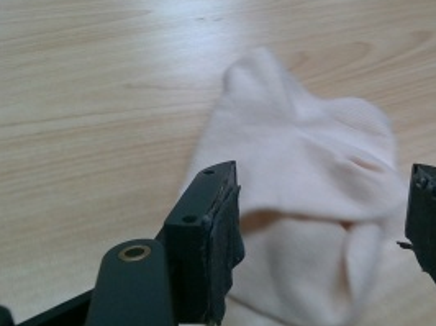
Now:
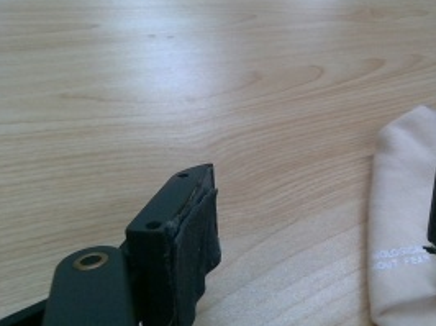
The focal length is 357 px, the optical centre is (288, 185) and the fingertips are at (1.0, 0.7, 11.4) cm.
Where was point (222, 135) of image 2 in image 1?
[272, 119]
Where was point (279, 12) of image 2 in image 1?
out of view
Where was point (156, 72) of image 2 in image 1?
[208, 58]
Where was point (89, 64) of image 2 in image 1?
[147, 52]
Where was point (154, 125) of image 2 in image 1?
[211, 111]
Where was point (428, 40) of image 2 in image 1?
out of view
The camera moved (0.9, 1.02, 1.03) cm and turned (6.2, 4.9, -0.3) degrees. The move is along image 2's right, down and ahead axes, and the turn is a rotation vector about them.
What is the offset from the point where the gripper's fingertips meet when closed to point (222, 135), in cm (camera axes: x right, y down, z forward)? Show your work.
Same point in image 1: (272, 119)
Lens distortion: small
Without the rotation = (272, 119) rotated by (-6.2, -4.9, 0.3) degrees = (242, 158)
Parallax in y = 158 - 135 = 23 px
Pixels from centre = 158 - 185 = -27 px
Depth = (focal length * move down - pixels from centre * move ahead) / parallax = (357 * 1.02 - (-27) * 1.03) / 23 = (364.14 - (-27.81)) / 23 = 391.95 / 23 = 17.0 cm
Right of the camera = (x - centre x) * depth / focal length = (222 - 288) * 17.0 / 357 = -3.1 cm
Down from the camera = (y - centre y) * depth / focal length = (135 - 185) * 17.0 / 357 = -2.4 cm
Offset = (right, down, depth) - fingertips = (-3.1, -2.4, 17.0) - (1.0, 0.7, 11.4) = (-4.1, -3.1, 5.6) cm
Would closing now pinch that exact spot? no
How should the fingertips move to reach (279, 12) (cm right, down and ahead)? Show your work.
Same point in image 1: out of view, so can't triangulate
Depth by eye ≈ 25.1 cm
Right of the camera ≈ -0.7 cm
Down from the camera ≈ -12.3 cm
Offset = (right, down, depth) - fingertips = (-0.7, -12.3, 25.1) - (1.0, 0.7, 11.4) = (-1.7, -13.0, 13.7) cm
Would closing now pinch that exact spot? no
